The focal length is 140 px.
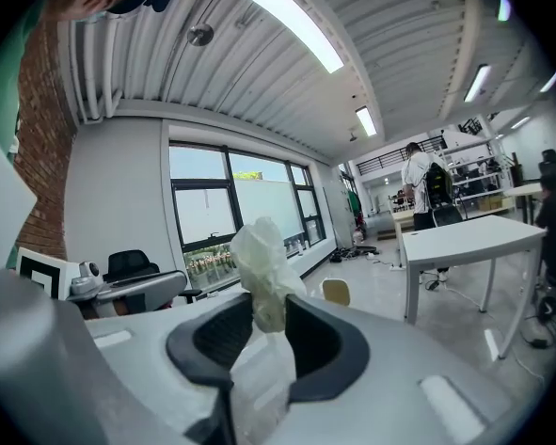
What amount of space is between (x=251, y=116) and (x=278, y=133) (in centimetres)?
80.4

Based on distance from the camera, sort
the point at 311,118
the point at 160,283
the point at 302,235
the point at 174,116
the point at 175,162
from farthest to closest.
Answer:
the point at 302,235
the point at 311,118
the point at 175,162
the point at 174,116
the point at 160,283

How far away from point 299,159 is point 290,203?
123.8cm

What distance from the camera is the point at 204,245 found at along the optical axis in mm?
1703

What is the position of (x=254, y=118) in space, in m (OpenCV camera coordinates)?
(-0.372, -1.743, 2.040)

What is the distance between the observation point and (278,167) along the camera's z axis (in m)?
3.17

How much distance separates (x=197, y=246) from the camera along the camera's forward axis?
5.339ft

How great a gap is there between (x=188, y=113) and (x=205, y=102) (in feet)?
0.93

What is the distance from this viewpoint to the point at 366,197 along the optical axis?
5421 millimetres

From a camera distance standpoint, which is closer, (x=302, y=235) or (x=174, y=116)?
(x=174, y=116)

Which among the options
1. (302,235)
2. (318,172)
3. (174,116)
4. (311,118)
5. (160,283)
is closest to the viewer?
(160,283)

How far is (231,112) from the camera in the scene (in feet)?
5.83

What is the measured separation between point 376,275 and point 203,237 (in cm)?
253.6

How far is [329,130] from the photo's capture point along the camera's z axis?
286.9cm

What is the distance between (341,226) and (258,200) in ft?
7.65

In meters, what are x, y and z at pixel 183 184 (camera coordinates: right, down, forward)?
(-1.204, -0.491, 1.583)

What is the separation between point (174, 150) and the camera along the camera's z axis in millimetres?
1586

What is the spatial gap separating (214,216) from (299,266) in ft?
5.54

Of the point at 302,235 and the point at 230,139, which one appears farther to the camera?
the point at 302,235

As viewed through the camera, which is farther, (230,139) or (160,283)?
(230,139)

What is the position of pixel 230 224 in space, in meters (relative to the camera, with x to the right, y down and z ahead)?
(-0.711, 0.027, 2.033)

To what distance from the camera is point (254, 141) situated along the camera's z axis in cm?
227.8

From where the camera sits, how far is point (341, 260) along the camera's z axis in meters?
2.86
